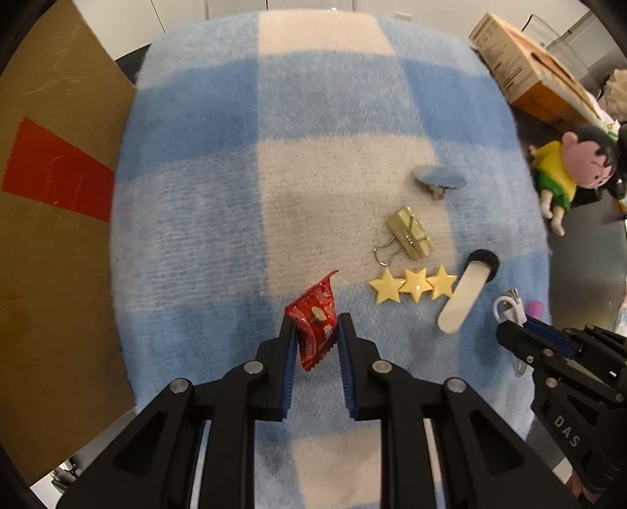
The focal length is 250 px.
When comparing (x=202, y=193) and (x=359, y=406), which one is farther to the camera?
(x=202, y=193)

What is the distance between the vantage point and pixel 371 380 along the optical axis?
0.073 meters

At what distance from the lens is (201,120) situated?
147 millimetres

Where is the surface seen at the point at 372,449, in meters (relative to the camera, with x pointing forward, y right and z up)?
(0.134, 0.043, -0.143)

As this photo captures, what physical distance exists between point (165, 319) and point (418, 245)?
166 mm

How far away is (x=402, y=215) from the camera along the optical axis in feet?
0.470

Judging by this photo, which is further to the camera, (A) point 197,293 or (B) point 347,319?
(A) point 197,293

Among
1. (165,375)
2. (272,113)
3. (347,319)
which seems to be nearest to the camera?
(347,319)

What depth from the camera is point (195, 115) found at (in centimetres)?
14.7

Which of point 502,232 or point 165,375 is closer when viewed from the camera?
point 165,375

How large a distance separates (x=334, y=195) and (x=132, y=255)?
0.142 meters

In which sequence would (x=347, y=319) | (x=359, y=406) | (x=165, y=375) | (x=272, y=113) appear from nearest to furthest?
(x=359, y=406)
(x=347, y=319)
(x=165, y=375)
(x=272, y=113)

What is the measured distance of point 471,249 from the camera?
0.152 metres

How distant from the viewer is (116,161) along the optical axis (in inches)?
5.47

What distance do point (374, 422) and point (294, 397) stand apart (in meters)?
0.060

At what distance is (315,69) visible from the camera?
0.517ft

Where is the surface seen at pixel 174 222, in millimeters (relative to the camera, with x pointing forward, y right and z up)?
(139, -90, 21)

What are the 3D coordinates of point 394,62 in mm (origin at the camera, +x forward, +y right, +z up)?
(165, 73, 176)

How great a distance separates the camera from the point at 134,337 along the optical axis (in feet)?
0.425

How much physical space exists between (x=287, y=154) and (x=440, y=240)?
117mm

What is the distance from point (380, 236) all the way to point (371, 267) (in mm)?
21

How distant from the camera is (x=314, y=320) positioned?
98 mm

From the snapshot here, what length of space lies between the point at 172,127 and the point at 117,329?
0.507 feet
